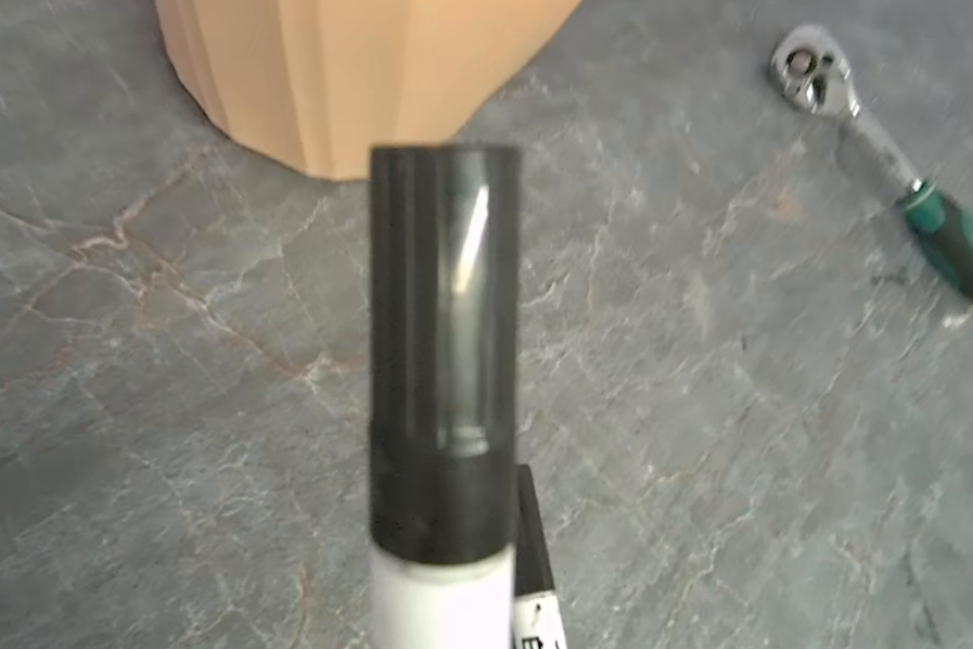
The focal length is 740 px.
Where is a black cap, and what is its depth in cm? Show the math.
Position in the image: (442, 195)
Opposite edges: (444, 147), (444, 563)
Size in the image = 563 − 147 = 416 px
True size ≈ 3.3 cm
Depth = focal length × true size ÷ size in the image = 740 × 3.3 ÷ 416 = 5.9 cm
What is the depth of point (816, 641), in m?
0.246
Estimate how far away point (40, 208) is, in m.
0.206
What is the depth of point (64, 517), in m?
0.181
